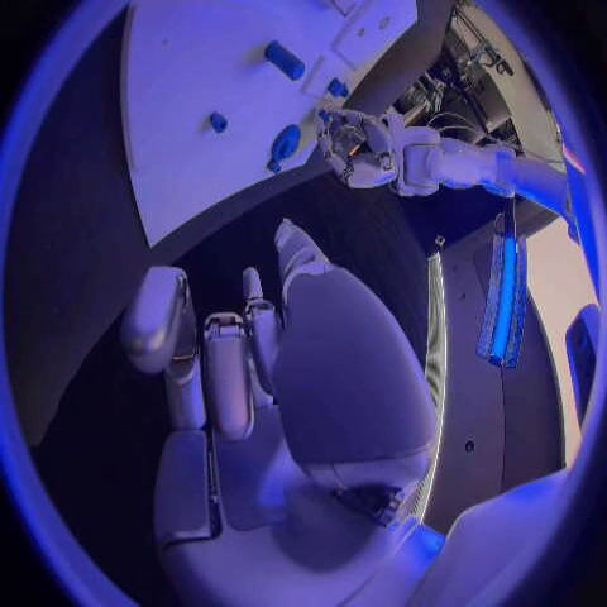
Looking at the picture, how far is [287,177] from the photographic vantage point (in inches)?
16.25

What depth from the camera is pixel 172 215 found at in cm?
17.1

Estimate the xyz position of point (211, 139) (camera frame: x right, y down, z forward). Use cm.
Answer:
(-9.1, -13.8, 13.3)

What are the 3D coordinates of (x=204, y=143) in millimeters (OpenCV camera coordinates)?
(-97, -131, 129)

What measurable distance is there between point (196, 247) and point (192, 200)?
125mm

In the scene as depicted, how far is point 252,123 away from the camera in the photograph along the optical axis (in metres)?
0.158

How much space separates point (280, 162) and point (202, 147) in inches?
8.16

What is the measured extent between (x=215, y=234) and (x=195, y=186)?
0.519ft

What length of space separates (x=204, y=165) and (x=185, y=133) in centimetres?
5.4

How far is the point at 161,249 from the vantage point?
0.207m

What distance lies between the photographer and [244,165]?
0.220m

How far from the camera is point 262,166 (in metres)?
0.262

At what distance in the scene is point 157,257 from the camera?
209 mm

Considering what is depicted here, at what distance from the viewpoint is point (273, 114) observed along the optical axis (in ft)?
0.560

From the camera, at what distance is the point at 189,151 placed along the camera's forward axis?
4.75 inches

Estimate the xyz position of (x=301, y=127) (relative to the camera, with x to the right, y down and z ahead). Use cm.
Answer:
(0.5, -25.3, 24.3)
